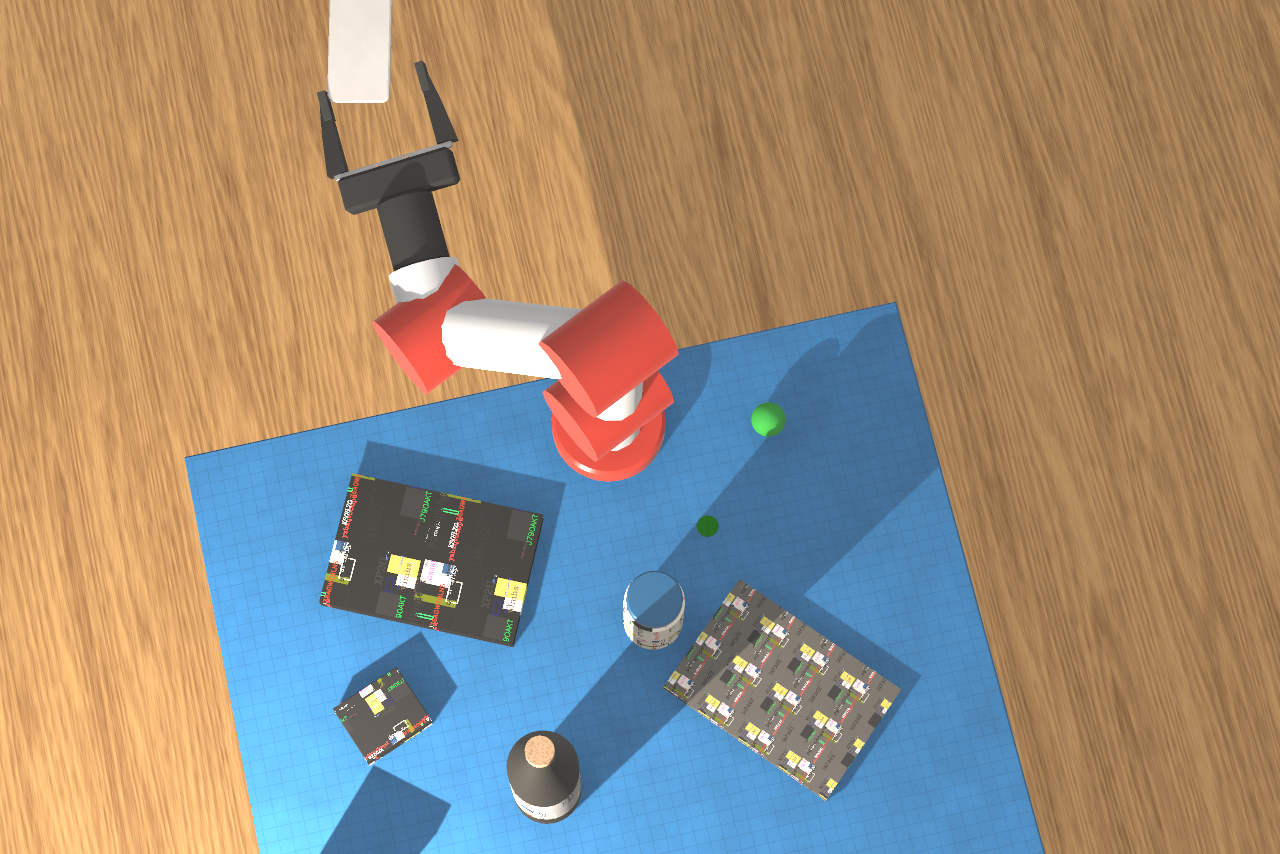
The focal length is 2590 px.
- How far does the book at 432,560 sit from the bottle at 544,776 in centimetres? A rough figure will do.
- Roughly 37 cm.
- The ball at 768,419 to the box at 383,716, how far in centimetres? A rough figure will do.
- Roughly 55 cm.
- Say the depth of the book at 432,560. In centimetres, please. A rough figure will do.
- Roughly 295 cm.
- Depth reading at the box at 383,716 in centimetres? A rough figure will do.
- Roughly 289 cm.
